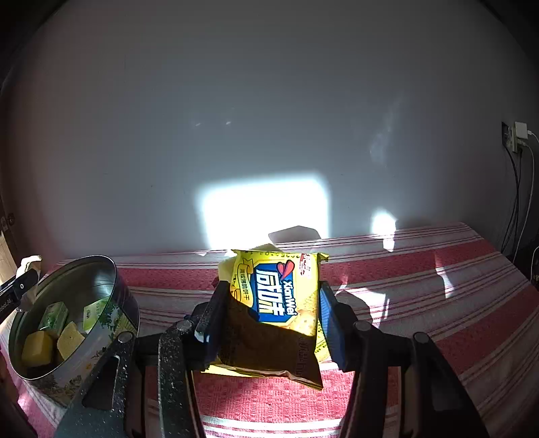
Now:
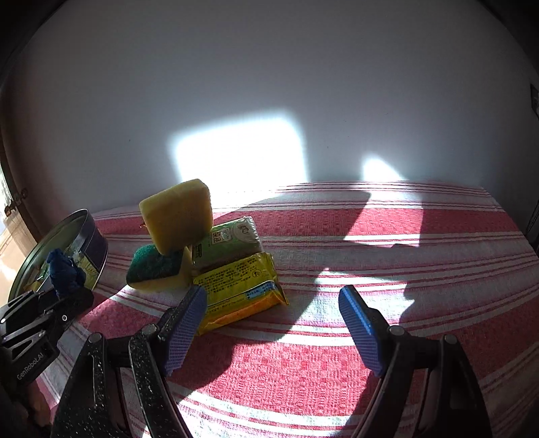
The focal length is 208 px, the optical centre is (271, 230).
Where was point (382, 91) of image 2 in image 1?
[391, 158]
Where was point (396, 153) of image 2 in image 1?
[397, 205]
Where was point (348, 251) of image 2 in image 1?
[378, 285]
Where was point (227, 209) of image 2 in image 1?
hidden
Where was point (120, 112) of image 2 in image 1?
[150, 151]
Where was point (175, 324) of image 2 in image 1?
on the gripper
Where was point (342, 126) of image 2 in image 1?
[360, 187]
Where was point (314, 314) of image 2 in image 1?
hidden
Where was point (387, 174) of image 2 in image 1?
[389, 223]
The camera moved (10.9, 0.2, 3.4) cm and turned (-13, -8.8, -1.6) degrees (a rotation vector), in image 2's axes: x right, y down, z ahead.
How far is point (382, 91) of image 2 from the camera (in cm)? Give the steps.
Match in image 1: (391, 158)
Lens distortion: too large to triangulate
Estimated depth ~ 19.9 cm
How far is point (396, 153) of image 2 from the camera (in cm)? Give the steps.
Match in image 1: (397, 205)
Lens distortion: too large to triangulate
Estimated depth ~ 25.8 cm
